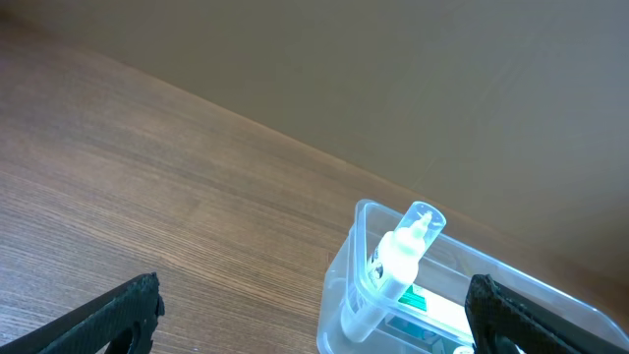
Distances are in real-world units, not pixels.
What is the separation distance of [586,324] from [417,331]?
0.630 ft

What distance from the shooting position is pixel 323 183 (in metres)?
0.527

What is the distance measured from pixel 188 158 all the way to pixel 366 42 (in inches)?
13.32

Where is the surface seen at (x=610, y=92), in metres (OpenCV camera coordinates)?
(0.508, -0.146, 0.542)

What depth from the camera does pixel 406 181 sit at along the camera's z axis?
2.147 feet

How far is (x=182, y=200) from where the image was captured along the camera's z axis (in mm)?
354

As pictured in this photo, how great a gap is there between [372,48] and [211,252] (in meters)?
0.413

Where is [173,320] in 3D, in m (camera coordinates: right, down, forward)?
(-0.108, 0.109, 0.242)

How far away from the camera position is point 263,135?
578 mm

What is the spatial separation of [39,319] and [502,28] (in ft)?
2.145

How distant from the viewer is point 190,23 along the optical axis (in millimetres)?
528

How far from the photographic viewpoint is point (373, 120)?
1.946 feet

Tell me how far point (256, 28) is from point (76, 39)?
1.054 ft

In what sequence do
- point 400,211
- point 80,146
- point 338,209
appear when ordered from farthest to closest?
point 400,211, point 338,209, point 80,146

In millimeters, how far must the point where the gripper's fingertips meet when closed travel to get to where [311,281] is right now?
252

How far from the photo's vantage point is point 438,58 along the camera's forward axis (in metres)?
0.532

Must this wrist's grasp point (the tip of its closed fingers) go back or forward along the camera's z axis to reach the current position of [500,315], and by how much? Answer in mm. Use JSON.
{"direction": "back", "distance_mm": 17}

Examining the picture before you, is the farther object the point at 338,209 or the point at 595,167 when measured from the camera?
the point at 595,167

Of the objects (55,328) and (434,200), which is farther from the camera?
(434,200)

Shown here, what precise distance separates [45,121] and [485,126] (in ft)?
2.176

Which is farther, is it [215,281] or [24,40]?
[24,40]

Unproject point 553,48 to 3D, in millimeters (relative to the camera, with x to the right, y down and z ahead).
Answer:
(389, -210, 514)

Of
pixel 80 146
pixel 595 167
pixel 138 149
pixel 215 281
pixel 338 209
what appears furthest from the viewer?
pixel 595 167

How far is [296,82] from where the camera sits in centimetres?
56.7

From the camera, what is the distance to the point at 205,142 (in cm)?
47.5

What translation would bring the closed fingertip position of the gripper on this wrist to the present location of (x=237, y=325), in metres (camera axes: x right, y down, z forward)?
(-0.063, 0.088, 0.165)

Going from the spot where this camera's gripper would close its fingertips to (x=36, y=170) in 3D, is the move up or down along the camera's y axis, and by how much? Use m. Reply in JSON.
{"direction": "up", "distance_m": 0.041}
